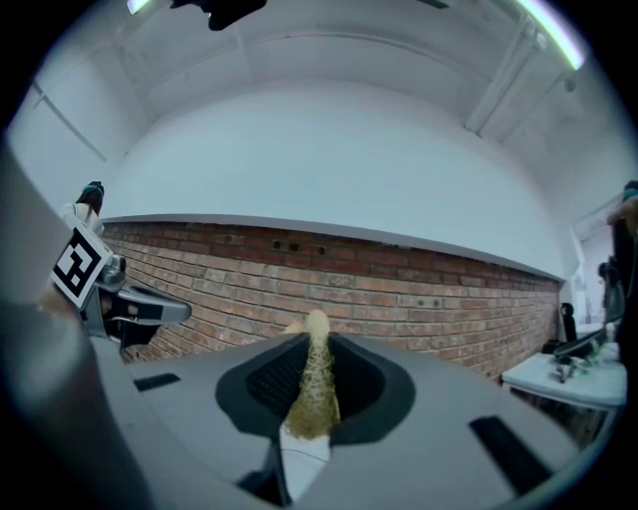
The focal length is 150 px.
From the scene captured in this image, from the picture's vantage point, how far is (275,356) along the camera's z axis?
68mm

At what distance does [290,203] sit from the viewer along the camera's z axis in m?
0.518

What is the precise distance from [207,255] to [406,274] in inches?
35.28

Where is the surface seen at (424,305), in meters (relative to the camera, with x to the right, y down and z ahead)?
(0.445, 0.207, 0.557)

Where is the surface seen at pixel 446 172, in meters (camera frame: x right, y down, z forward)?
(0.660, -0.445, 0.594)

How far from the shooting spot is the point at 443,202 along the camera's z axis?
539 millimetres

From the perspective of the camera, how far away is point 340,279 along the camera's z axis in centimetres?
58.7

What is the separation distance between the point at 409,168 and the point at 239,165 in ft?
2.557

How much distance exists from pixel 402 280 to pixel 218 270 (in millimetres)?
793

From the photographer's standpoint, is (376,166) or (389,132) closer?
(376,166)

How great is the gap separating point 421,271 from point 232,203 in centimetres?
83.9

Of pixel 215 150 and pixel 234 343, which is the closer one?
pixel 234 343

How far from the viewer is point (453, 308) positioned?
1.804ft

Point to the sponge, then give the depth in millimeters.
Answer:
(315, 388), 86 millimeters

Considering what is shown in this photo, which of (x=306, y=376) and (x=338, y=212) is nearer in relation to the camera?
(x=306, y=376)

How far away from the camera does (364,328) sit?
0.535 metres

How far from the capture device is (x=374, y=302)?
56.3 centimetres

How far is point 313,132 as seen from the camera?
638 millimetres
